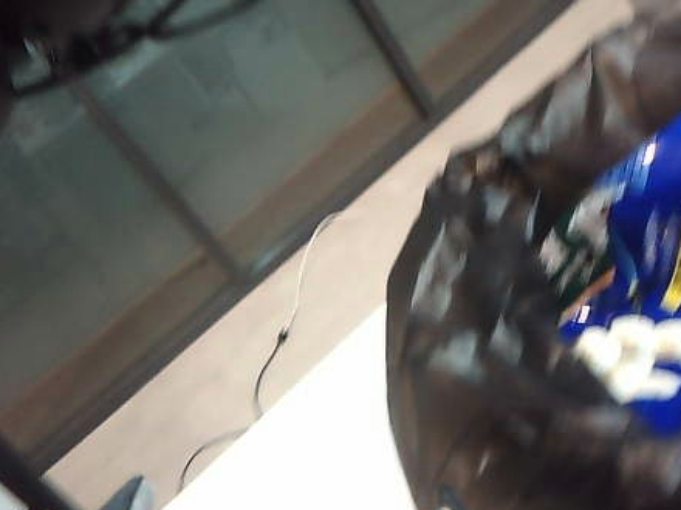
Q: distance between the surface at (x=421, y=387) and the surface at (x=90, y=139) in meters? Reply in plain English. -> Measured in 3D, the distance from the surface at (x=421, y=387) to the surface at (x=90, y=139) is 2.6 meters.
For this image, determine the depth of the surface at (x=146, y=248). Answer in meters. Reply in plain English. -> Relative to the camera, the surface at (x=146, y=248) sits at a depth of 2.7 meters.
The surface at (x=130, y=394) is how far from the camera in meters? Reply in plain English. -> The surface at (x=130, y=394) lies at roughly 2.7 meters from the camera.
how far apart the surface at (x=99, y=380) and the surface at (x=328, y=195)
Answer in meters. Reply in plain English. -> The straight-line distance between the surface at (x=99, y=380) and the surface at (x=328, y=195) is 1.1 meters.
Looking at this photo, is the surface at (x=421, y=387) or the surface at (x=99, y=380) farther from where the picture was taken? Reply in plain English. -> From the camera's viewpoint, the farther of the surface at (x=421, y=387) and the surface at (x=99, y=380) is the surface at (x=99, y=380).
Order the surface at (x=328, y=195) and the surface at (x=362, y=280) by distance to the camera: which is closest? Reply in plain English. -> Measured from the camera, the closer of the surface at (x=328, y=195) and the surface at (x=362, y=280) is the surface at (x=362, y=280).
